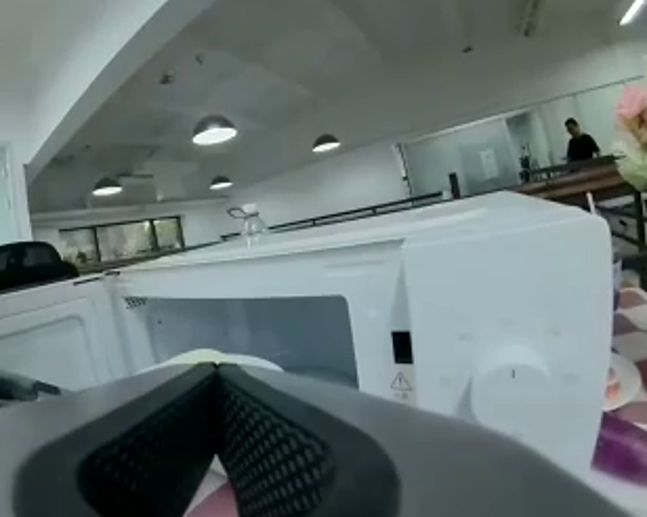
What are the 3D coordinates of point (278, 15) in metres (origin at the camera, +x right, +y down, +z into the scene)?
(-0.323, -2.482, 2.687)

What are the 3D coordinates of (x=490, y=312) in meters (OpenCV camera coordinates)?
(0.079, 0.026, 0.150)

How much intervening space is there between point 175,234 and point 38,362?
205.23 inches

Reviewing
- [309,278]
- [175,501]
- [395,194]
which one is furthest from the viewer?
[395,194]

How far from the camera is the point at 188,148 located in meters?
4.769

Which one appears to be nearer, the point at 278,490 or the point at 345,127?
the point at 278,490

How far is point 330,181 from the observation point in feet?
18.223

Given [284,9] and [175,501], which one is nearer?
[175,501]

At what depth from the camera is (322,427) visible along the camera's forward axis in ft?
0.246

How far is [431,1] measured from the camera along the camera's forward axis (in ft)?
9.697

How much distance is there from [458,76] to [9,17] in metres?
5.751

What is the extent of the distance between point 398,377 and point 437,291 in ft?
0.263

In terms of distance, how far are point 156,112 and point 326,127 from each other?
2.858 meters

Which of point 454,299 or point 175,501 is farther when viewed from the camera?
point 454,299

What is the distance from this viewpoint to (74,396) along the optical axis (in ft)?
0.215

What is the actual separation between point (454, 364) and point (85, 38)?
2482mm

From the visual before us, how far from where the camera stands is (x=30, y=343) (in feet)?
0.773

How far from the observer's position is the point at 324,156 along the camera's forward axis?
548.0cm

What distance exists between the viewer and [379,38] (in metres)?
3.523

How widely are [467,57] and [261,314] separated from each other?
524.6cm

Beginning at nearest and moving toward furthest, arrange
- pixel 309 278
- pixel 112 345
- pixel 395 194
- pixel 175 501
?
pixel 175 501, pixel 309 278, pixel 112 345, pixel 395 194

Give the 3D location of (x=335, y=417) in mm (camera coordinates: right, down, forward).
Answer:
(4, 40, 79)

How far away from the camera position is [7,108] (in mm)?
1850
